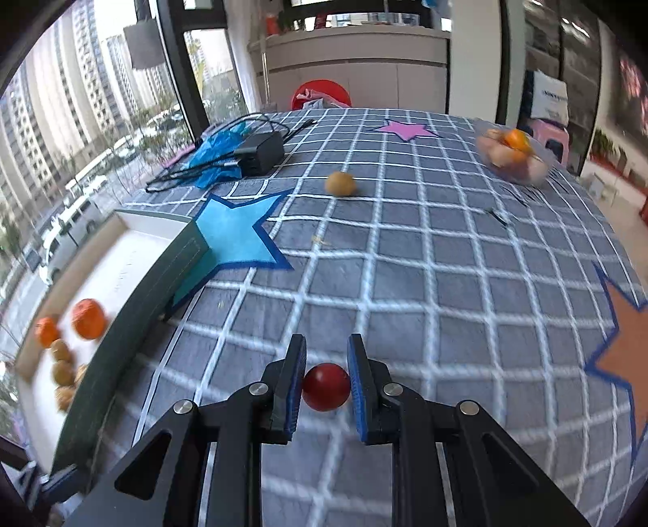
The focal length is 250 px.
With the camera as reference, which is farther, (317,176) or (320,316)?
(317,176)

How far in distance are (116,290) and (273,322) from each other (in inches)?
7.39

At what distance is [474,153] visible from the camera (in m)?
0.28

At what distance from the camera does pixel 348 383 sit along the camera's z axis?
4.15 inches

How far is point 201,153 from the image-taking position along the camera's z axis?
30.6 centimetres

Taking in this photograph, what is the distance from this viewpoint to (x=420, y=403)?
0.227 ft

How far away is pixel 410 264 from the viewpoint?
0.555ft

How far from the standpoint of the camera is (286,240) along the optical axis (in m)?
0.20

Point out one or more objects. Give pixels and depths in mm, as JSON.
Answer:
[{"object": "tomato", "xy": [326, 386], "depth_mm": 101}]

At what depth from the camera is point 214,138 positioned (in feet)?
1.12

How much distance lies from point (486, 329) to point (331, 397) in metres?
0.10

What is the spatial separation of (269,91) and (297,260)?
1533 mm

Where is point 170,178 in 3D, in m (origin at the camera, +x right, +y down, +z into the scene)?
(-0.257, -0.162, 0.329)

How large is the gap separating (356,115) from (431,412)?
0.50 m

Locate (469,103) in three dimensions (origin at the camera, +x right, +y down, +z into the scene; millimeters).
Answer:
(791, -964, 965)

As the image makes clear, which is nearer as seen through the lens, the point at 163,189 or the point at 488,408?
the point at 488,408

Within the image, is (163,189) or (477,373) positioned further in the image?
(163,189)

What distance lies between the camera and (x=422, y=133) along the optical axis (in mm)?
333
